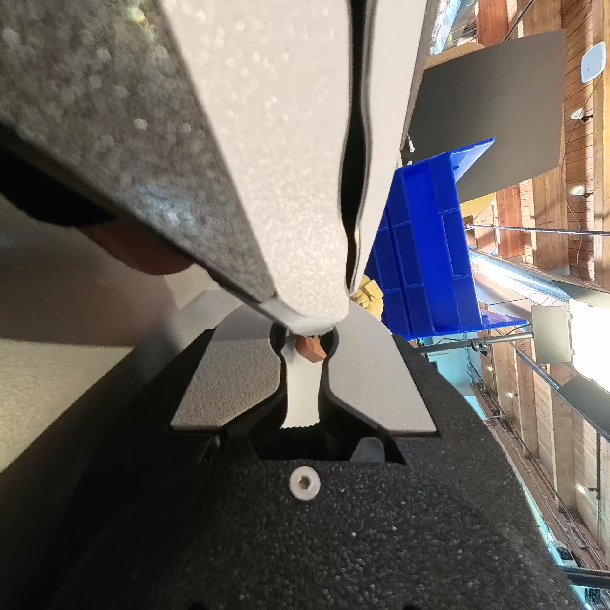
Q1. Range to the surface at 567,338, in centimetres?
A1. ~68.2 centimetres

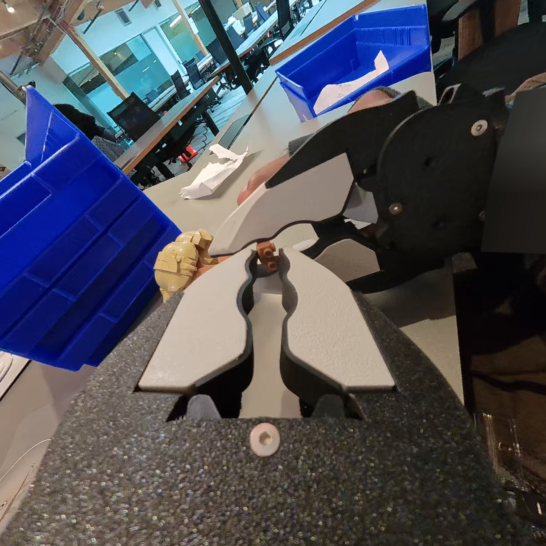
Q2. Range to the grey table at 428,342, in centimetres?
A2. ~15.4 centimetres

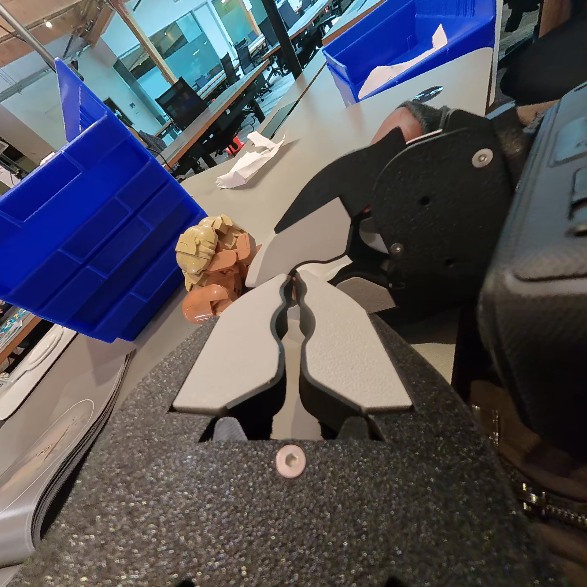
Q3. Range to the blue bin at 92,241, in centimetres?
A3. ~26.1 centimetres

